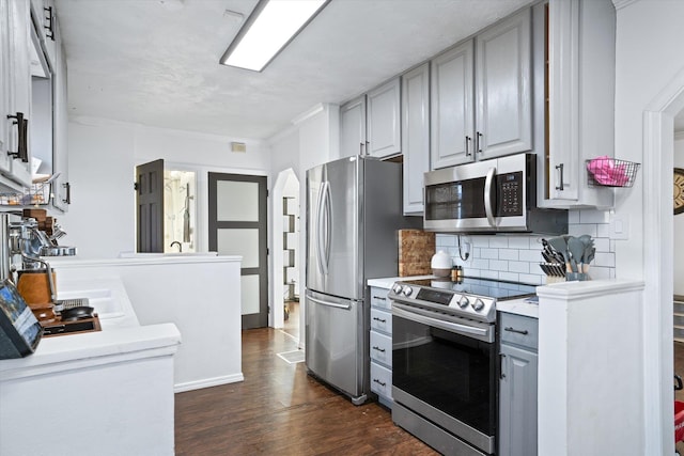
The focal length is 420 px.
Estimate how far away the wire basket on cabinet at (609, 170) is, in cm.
207.8
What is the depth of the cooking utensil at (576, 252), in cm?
212.7
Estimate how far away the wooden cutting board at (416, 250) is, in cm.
337.3
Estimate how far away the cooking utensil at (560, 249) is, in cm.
217.8
